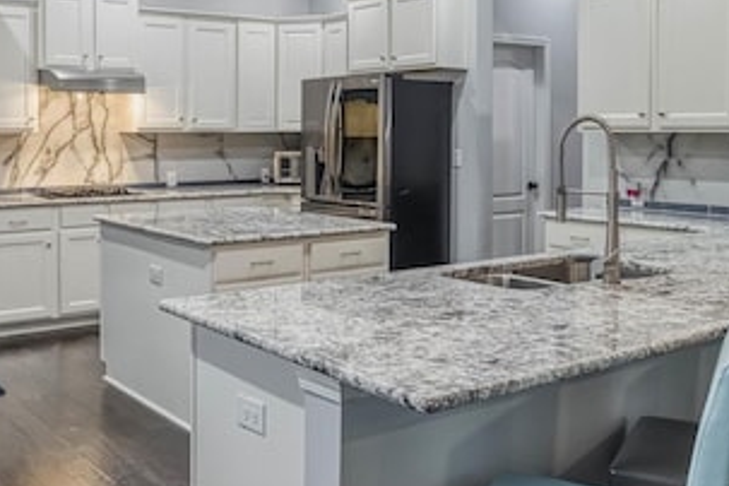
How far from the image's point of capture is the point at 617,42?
201 inches

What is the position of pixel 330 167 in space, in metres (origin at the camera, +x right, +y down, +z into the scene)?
(-0.25, -0.55, 6.33)

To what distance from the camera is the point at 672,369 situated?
2.61m

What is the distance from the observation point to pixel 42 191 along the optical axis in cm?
628

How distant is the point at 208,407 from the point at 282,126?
5257 millimetres

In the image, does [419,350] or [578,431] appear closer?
[419,350]

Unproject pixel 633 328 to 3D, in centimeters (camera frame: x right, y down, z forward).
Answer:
(61, 19, 211)

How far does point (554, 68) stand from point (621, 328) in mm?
5638

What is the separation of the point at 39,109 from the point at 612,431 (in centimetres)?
506

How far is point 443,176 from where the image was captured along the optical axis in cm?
639

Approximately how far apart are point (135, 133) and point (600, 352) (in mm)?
5536

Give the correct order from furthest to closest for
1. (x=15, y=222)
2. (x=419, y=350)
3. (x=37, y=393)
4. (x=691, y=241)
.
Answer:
(x=15, y=222) → (x=37, y=393) → (x=691, y=241) → (x=419, y=350)

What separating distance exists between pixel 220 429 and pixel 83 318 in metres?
4.14

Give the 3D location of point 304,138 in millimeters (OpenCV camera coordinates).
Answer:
(-464, -795, 6602)

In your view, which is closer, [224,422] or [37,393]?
[224,422]

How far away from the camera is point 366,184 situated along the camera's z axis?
6.16 metres

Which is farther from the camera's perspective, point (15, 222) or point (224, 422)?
point (15, 222)

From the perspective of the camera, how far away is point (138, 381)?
4356 mm

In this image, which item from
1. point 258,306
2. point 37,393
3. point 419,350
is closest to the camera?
point 419,350

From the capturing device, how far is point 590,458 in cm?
238

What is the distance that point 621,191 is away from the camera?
551 cm

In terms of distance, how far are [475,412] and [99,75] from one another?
4780mm

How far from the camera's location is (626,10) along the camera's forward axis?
16.5 ft
